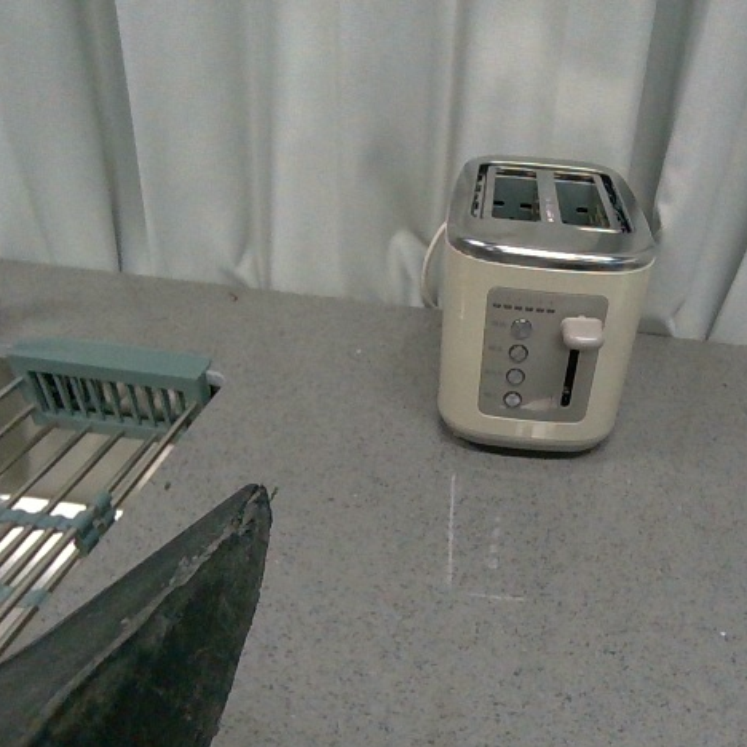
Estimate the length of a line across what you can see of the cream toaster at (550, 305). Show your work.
True size ≈ 14.1 cm
Endpoints: (443, 294), (638, 315)
Apparent size = √((638 − 443)² + (315 − 294)²) = 196 px
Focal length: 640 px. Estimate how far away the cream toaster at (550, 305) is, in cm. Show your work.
Distance from the camera = focal length × true size ÷ apparent size = 640 × 14.1 ÷ 196 = 46.0 cm
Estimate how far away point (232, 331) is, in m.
0.679
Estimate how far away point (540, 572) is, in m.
0.429
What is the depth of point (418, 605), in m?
0.400
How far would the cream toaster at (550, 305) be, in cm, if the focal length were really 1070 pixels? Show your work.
Distance from the camera = focal length × true size ÷ apparent size = 1070 × 14.1 ÷ 196 = 77.0 cm
